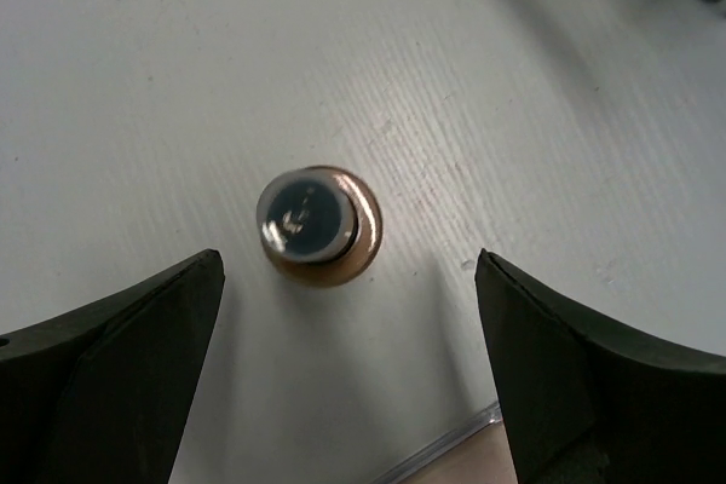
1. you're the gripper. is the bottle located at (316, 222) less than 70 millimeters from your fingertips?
Yes
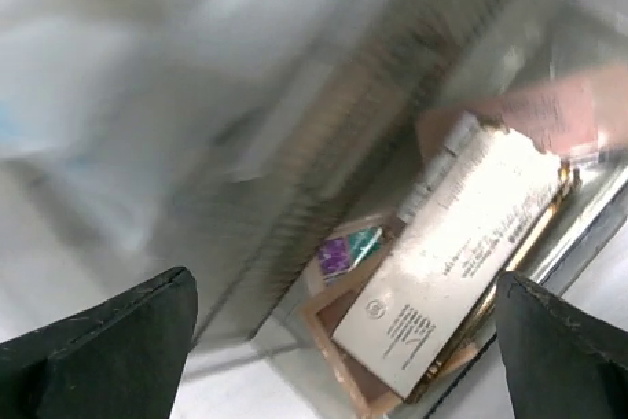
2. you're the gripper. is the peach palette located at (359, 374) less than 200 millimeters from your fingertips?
Yes
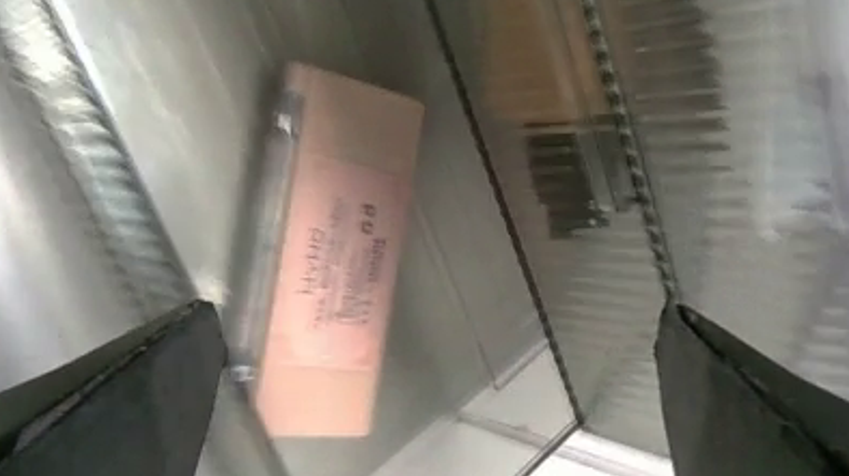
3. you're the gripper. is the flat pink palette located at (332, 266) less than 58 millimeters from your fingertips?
No
